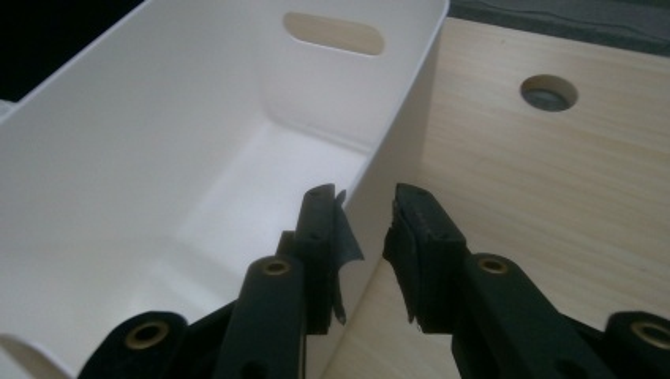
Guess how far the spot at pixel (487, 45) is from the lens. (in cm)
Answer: 36.3 cm
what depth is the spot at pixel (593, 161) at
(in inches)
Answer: 10.8 in
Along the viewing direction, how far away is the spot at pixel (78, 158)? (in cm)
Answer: 20.7 cm
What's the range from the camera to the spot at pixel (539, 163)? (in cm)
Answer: 28.2 cm
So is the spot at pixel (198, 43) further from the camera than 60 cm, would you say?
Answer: no
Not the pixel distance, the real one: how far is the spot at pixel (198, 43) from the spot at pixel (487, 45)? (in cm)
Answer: 28.9 cm
